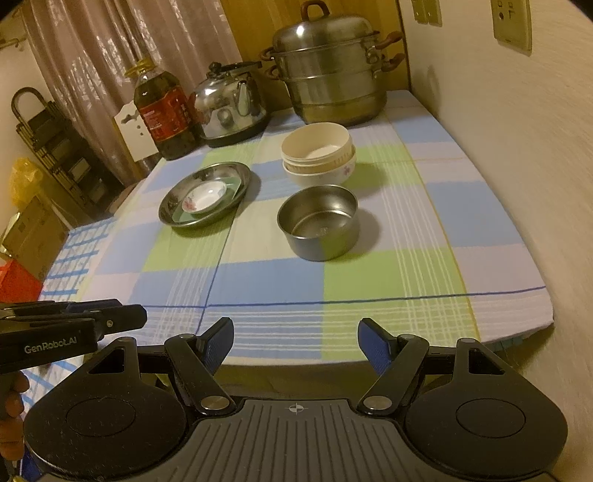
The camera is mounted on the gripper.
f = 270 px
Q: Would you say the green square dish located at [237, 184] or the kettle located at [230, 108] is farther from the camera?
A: The kettle
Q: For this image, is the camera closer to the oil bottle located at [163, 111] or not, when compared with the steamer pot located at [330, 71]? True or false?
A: False
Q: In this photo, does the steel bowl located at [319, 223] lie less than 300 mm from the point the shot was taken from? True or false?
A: False
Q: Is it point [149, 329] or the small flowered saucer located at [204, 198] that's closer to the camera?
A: Point [149, 329]
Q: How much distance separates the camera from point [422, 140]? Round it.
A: 52 cm
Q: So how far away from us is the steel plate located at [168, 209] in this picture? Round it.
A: 56 cm
